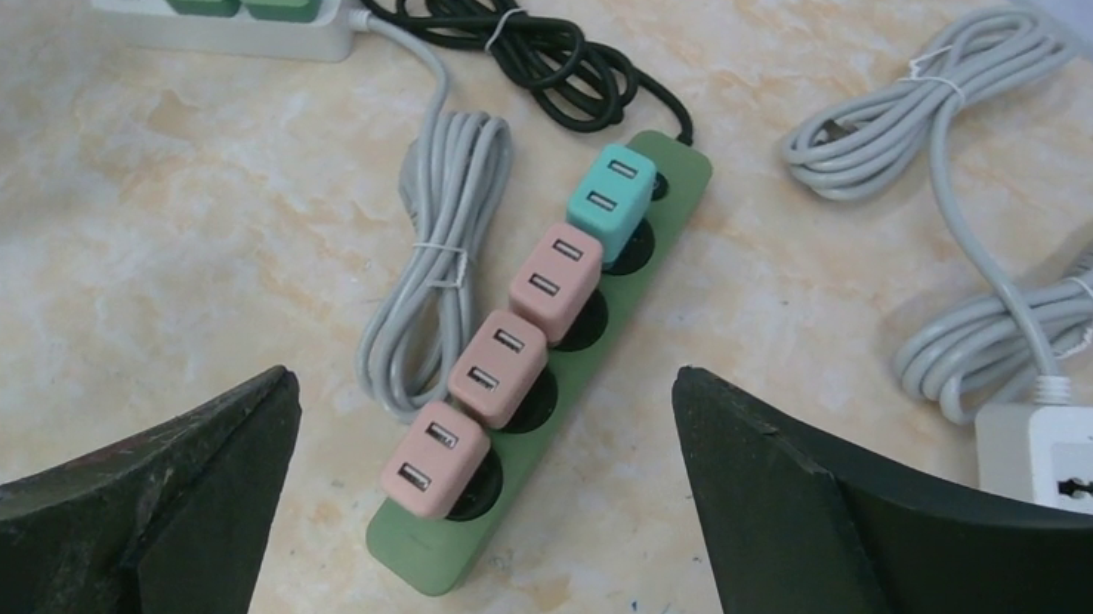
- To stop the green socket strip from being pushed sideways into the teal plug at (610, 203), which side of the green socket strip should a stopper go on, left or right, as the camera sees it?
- right
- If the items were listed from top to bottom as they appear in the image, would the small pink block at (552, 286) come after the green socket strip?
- no
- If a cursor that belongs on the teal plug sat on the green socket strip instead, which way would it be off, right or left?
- left
